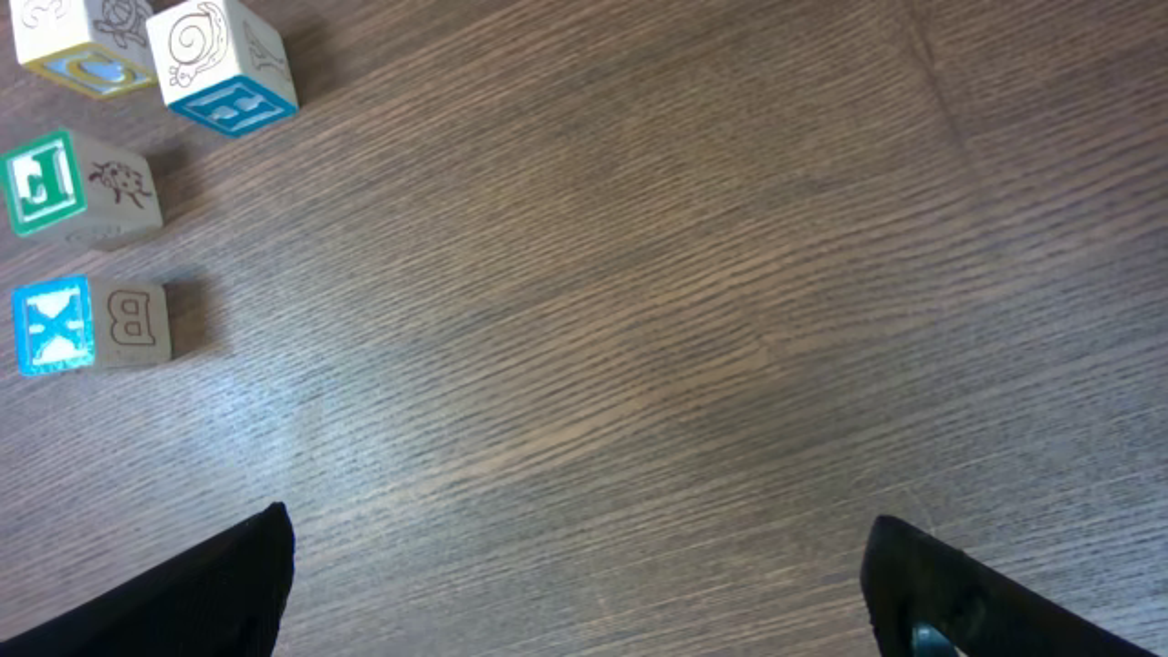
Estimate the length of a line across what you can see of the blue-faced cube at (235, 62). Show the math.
Real size: about 4.1 cm
Edge pixels: (159, 82), (283, 51)
Size in the image = sqrt((283 - 159)^2 + (82 - 51)^2) = 128 px
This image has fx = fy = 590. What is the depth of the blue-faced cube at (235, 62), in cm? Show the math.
Depth = focal length * real size / size in the image = 590 * 4.1 / 128 = 18.9 cm
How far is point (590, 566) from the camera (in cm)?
19.1
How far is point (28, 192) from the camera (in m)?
0.20
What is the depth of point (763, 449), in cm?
18.5
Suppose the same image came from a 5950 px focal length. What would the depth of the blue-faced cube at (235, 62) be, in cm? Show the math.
Depth = focal length * real size / size in the image = 5950 * 4.1 / 128 = 190.6 cm
